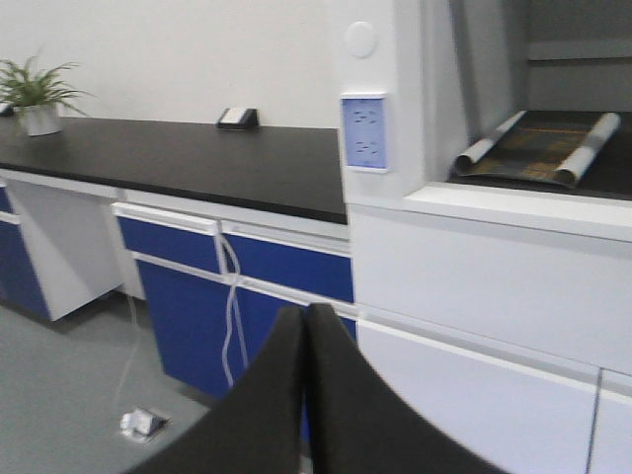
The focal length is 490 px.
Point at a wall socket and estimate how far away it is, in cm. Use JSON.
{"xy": [362, 111], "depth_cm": 68.6}
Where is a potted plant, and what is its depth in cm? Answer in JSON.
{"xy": [34, 91], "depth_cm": 182.8}
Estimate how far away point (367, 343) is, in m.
0.866
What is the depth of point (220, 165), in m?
1.250
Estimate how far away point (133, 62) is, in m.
1.841
